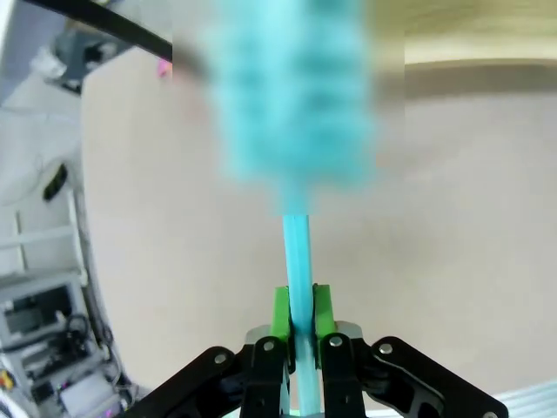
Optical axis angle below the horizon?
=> 71°.
